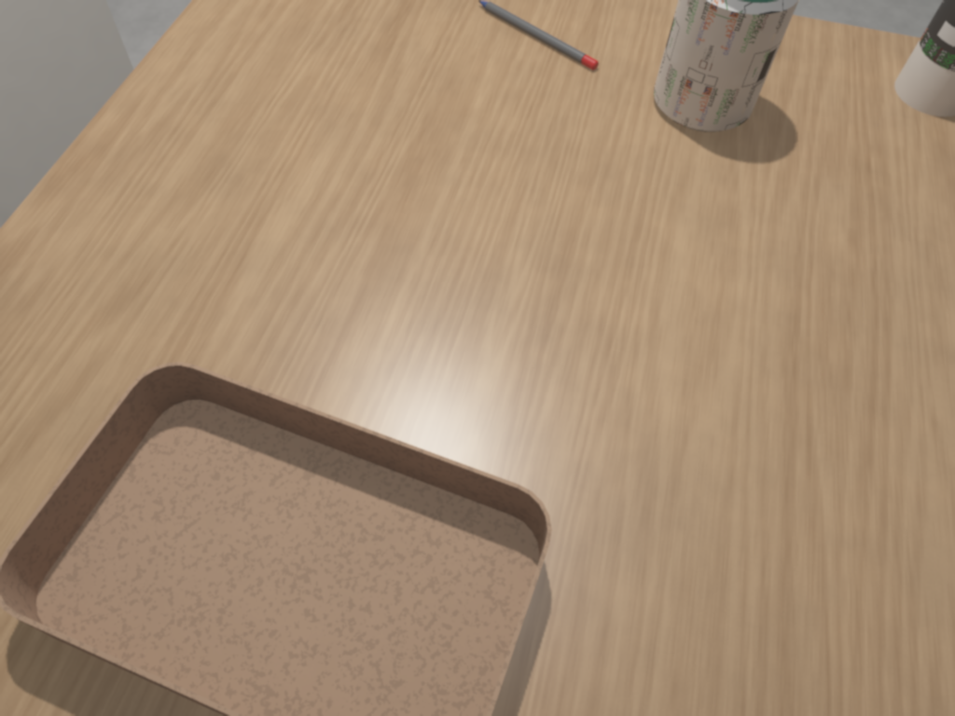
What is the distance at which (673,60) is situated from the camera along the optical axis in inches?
22.02

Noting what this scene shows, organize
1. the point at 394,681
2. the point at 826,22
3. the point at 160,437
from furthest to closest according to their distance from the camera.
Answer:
the point at 826,22
the point at 160,437
the point at 394,681

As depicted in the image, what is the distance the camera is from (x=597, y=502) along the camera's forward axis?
0.416m

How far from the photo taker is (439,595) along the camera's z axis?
38.2 cm

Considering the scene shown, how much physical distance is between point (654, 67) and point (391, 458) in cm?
42.7

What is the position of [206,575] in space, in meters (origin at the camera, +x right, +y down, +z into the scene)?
(-0.139, 0.112, 0.383)

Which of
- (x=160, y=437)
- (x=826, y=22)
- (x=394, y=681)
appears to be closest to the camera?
(x=394, y=681)

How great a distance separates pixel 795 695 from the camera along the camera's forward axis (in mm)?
365

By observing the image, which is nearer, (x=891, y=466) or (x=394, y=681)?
(x=394, y=681)

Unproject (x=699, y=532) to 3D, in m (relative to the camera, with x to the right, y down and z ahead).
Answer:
(0.122, 0.096, 0.409)

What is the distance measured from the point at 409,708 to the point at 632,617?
0.394 feet

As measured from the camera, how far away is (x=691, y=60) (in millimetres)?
544

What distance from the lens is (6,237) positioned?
50.5cm

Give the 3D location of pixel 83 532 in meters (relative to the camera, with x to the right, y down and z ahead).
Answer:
(-0.208, 0.092, 0.393)

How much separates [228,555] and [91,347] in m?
0.169

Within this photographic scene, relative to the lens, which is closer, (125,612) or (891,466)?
(125,612)

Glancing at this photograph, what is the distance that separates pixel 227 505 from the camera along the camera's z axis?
0.404 metres

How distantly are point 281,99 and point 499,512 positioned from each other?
38.4 cm

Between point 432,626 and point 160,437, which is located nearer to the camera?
point 432,626

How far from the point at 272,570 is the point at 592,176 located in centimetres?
35.7

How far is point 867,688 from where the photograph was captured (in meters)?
0.368

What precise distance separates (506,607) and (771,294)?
0.916ft

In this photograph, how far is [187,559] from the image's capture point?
387mm
